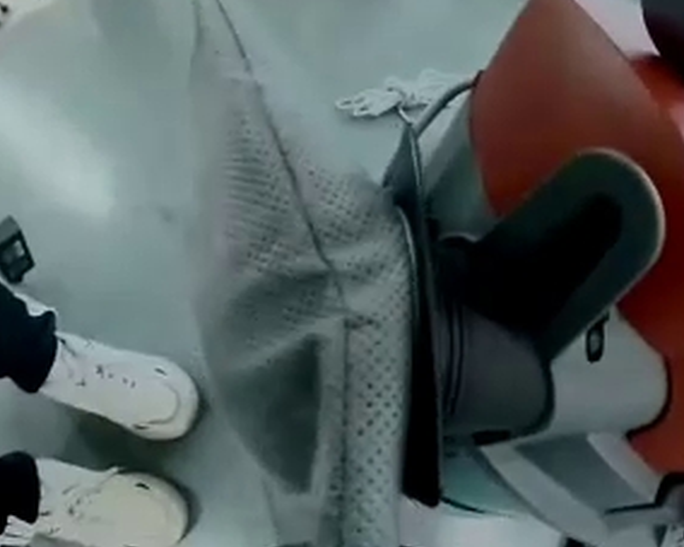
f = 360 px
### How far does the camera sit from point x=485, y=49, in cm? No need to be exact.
Looks like 96 centimetres.

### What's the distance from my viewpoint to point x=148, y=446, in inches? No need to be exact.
Close to 16 inches.

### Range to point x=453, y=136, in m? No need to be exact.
I'd estimate 0.17 metres.

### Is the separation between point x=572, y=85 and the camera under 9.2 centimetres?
No

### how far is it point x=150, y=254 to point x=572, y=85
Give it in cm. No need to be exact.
It comes to 56 centimetres.

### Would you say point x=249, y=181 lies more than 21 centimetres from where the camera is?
No

